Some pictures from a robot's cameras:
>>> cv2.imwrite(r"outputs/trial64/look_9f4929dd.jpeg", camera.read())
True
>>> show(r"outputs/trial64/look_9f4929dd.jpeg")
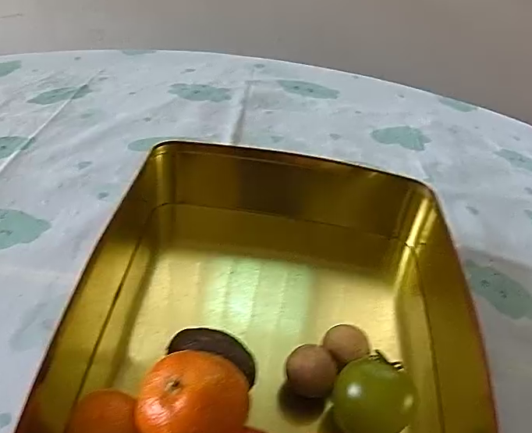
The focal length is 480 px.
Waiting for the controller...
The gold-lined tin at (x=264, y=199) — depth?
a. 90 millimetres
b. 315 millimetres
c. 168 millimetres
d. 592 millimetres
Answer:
b.
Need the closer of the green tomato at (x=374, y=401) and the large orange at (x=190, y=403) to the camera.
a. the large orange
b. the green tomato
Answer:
a.
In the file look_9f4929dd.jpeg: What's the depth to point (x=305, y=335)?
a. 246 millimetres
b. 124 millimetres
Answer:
a.
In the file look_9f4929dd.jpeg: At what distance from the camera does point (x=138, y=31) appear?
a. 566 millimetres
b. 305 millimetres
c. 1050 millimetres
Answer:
c.
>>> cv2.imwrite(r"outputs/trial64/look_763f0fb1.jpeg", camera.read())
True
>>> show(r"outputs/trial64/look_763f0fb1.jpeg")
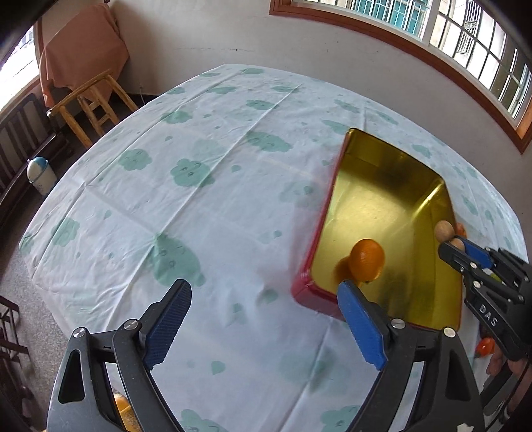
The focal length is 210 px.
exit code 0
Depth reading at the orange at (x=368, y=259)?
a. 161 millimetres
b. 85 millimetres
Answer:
a.
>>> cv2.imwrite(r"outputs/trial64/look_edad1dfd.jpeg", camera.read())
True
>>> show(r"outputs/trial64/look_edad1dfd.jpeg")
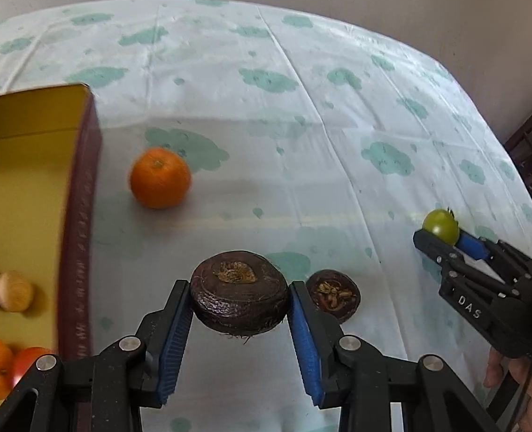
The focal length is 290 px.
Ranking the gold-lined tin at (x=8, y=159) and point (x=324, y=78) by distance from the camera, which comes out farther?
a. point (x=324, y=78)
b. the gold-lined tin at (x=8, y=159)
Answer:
a.
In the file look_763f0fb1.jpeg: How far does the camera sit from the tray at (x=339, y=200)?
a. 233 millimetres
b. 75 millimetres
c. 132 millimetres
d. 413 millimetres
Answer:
a.
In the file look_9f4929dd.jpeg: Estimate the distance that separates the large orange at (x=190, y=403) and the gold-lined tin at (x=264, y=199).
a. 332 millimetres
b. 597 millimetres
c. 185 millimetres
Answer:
c.
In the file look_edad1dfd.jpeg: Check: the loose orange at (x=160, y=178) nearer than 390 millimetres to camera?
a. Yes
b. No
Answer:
a.
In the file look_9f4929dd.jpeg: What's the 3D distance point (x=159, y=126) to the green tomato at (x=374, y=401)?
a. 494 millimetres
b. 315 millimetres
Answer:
b.
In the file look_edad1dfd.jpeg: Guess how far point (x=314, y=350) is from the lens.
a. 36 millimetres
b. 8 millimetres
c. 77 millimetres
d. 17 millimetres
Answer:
c.
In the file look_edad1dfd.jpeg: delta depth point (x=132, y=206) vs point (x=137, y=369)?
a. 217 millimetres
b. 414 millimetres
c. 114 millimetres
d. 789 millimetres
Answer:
c.
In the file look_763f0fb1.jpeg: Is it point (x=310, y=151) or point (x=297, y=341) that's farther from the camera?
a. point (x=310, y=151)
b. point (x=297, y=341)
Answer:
a.
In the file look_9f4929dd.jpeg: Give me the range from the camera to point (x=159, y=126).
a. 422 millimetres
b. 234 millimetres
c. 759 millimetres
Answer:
a.
